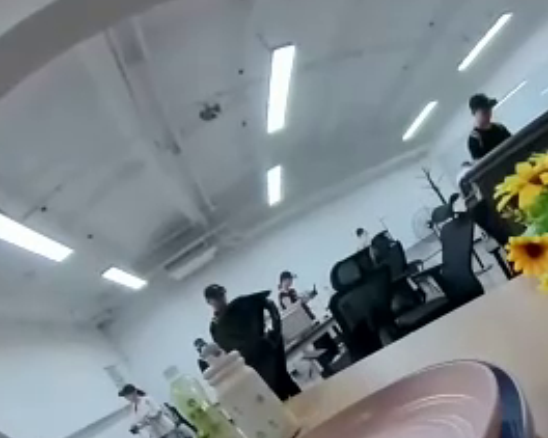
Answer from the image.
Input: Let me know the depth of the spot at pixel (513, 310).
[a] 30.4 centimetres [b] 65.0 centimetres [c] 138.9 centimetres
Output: a
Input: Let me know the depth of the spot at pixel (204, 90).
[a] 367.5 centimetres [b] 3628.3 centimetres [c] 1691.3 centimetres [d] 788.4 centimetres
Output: a
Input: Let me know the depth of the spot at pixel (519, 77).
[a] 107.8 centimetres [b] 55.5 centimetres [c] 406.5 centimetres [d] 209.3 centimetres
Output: c
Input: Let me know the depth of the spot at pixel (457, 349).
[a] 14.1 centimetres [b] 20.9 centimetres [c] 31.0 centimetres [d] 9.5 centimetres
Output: c
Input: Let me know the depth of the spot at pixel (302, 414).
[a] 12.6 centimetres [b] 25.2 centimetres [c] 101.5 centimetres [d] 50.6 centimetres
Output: d
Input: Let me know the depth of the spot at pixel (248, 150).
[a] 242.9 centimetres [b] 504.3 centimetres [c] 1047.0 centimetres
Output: b
